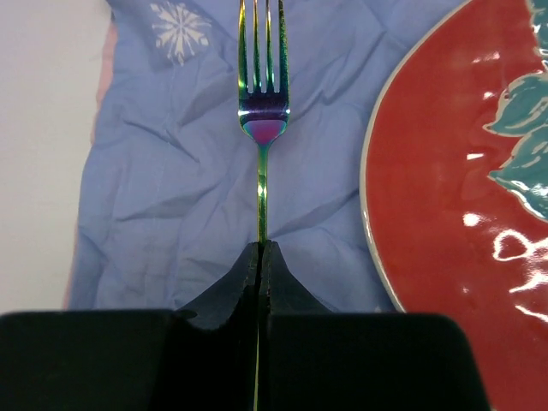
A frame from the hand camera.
Input: Where along the depth axis is the iridescent fork, counting from the camera? Answer "absent" if you can't see it.
Output: Roughly 6.0 inches
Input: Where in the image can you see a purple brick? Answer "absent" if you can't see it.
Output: absent
Input: Along the viewing direction, how far away is pixel x=327, y=175?
Output: Roughly 6.8 inches
Input: Is the plate seen at x=462, y=170 nearer to the camera than pixel x=234, y=61, or the other way round? Answer "absent" if you can't see it.
Output: The plate seen at x=462, y=170
